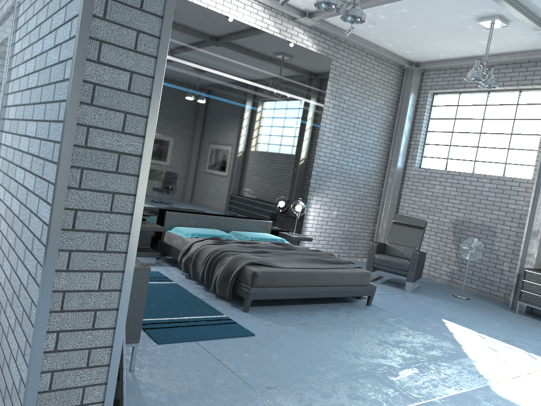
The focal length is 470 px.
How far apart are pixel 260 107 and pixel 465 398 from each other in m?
4.99

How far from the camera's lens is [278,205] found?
25.2ft

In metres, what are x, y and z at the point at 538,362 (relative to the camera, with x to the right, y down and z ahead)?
(2.66, 1.59, 4.66)

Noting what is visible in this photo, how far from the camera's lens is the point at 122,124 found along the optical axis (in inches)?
65.1

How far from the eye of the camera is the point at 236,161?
23.3 feet

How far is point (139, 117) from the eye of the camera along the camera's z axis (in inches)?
66.4

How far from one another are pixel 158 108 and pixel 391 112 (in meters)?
8.15

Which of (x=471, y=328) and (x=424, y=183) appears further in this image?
(x=424, y=183)

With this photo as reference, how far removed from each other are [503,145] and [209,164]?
5.02 metres

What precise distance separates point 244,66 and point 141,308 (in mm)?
4799

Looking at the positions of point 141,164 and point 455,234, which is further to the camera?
point 455,234

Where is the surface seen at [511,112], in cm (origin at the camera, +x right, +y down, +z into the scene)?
(408, -153, 793)

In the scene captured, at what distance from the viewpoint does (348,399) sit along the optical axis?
10.3 ft

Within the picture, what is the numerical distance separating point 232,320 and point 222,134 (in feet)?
10.9

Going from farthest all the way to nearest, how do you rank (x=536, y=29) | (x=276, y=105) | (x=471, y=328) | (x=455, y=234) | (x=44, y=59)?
(x=455, y=234) > (x=276, y=105) > (x=536, y=29) > (x=471, y=328) > (x=44, y=59)

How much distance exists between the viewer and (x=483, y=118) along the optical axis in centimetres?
829

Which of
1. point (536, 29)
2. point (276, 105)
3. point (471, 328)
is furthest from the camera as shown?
point (276, 105)

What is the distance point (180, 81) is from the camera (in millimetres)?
6368

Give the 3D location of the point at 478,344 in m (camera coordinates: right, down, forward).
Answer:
(2.20, 1.49, 4.94)

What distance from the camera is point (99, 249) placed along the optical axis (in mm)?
1670

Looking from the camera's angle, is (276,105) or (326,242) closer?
(276,105)

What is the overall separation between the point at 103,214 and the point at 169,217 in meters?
4.82

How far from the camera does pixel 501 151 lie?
8008 mm
